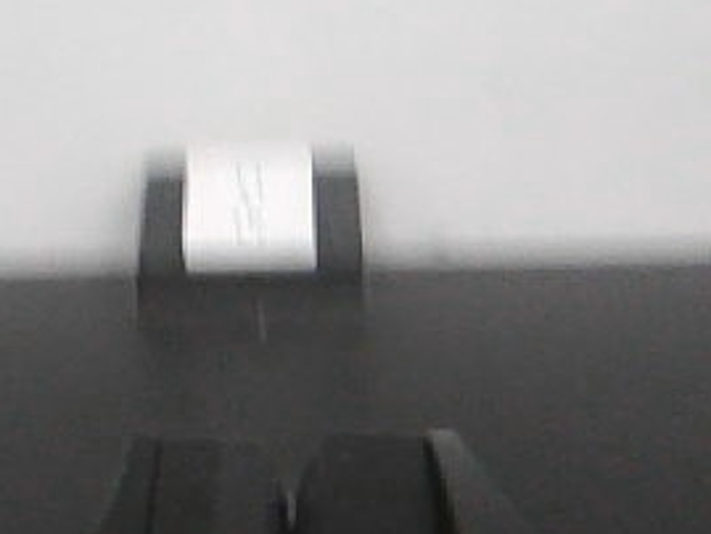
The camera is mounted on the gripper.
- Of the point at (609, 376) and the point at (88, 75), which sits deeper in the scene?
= point at (88, 75)
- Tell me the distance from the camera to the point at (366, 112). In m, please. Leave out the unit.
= 0.893
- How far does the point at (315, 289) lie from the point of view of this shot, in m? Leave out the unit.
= 0.838
